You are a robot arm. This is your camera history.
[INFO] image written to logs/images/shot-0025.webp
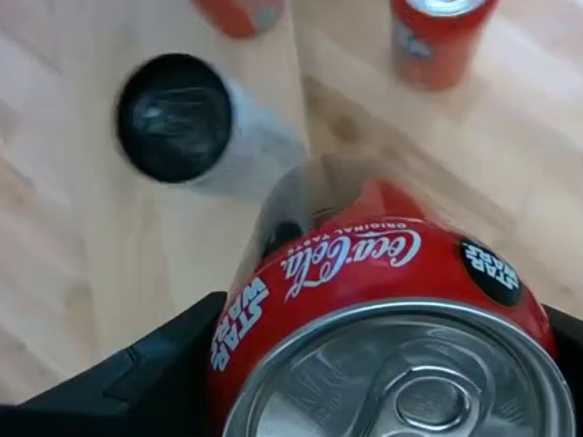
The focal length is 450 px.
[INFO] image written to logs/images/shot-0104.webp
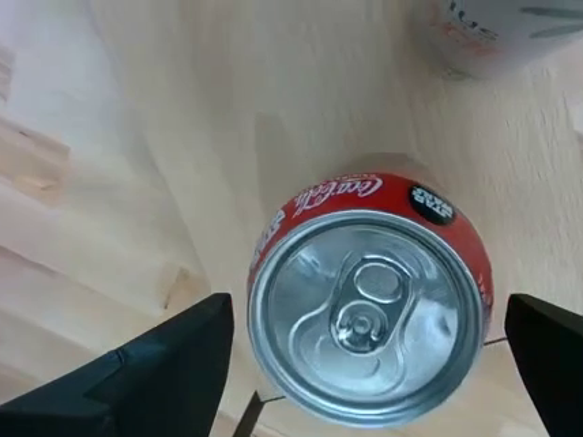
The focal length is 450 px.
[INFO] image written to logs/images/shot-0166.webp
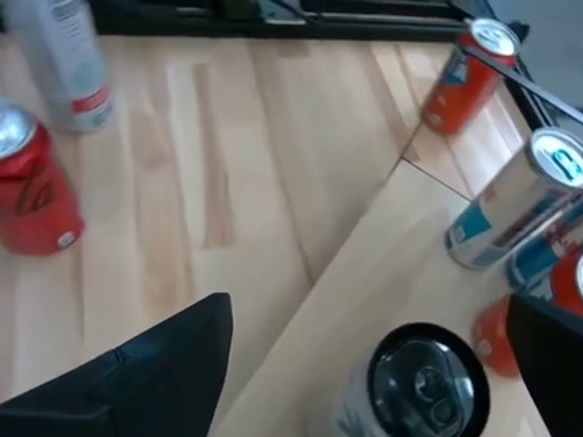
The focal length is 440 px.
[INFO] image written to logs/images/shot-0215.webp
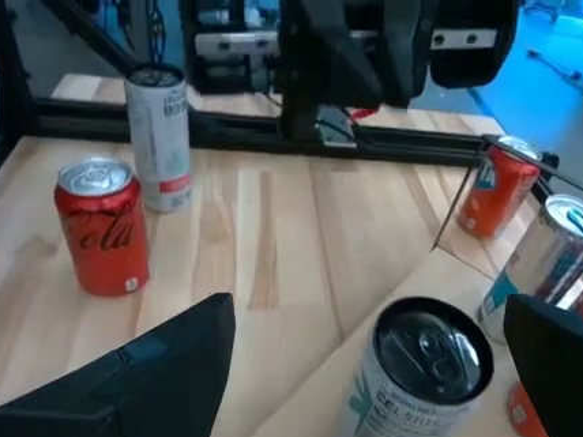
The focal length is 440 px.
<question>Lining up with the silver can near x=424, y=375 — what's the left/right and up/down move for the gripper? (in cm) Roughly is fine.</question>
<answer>right: 2; down: 6</answer>
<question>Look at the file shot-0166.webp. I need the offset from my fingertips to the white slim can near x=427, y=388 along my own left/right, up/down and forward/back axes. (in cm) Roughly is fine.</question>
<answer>right: 3; down: 6; forward: 5</answer>
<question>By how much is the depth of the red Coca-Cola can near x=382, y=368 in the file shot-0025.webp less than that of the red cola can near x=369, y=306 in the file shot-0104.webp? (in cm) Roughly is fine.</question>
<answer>3</answer>
